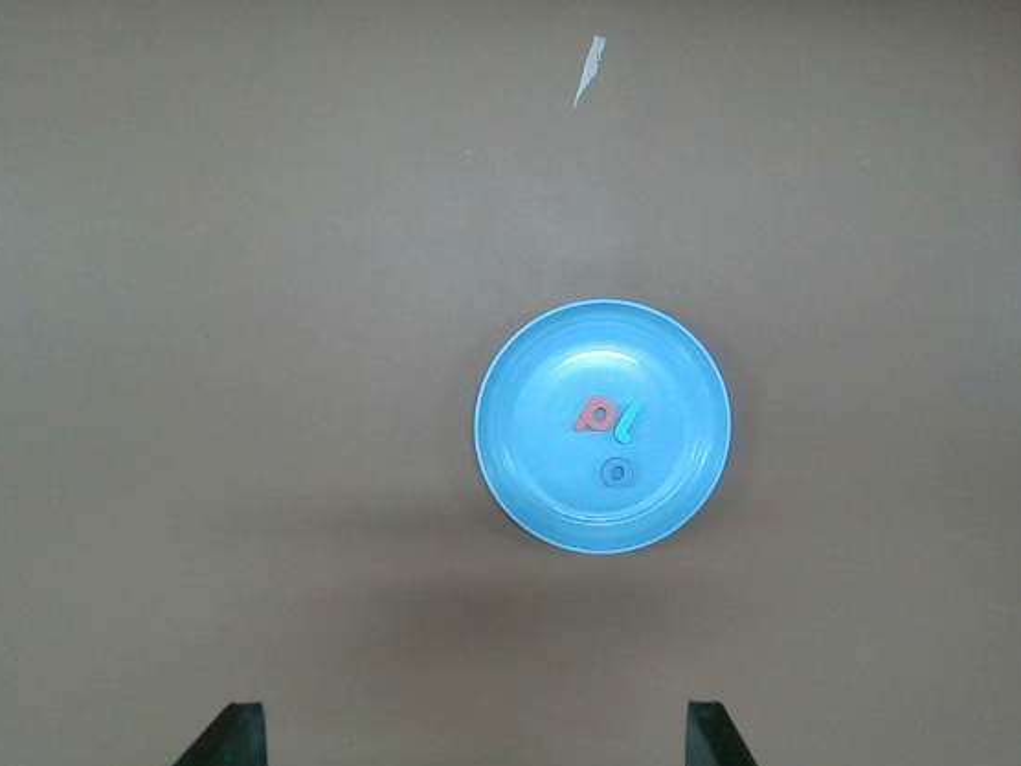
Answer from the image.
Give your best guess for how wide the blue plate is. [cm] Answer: 19.6
